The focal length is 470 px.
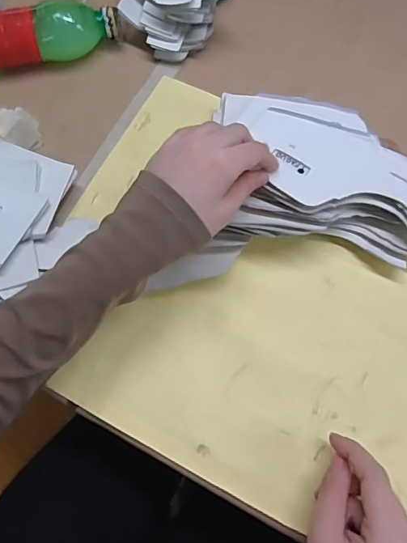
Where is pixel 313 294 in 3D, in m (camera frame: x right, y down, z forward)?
(0.094, 0.018, 0.405)

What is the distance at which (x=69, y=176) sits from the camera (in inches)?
16.05

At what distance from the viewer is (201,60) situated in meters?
0.47

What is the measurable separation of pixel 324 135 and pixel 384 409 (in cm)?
22.7

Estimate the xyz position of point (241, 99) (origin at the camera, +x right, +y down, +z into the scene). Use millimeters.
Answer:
(34, -154, 401)

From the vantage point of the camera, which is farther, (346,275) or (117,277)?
(346,275)

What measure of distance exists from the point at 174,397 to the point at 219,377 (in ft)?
0.13

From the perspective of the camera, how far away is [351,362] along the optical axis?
0.39m

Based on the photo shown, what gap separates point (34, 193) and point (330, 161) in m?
0.26

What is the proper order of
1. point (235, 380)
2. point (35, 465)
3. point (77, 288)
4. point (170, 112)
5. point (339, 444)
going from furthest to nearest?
1. point (35, 465)
2. point (170, 112)
3. point (235, 380)
4. point (339, 444)
5. point (77, 288)

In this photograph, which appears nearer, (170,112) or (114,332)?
(114,332)

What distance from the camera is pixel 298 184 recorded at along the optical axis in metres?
0.37

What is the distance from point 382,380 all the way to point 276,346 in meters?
0.09

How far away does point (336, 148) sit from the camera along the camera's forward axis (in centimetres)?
38.9

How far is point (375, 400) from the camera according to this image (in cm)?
38.7

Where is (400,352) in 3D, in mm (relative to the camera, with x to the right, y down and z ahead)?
(162, 64, 397)

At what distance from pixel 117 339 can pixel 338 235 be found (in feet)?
0.69

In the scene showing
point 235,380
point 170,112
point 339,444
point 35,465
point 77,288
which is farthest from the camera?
point 35,465

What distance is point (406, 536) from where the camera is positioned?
30.5 centimetres

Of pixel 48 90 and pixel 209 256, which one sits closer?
pixel 209 256

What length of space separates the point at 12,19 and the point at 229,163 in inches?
10.95

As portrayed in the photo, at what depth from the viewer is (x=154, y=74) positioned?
0.47m

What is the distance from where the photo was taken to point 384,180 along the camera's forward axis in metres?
0.39
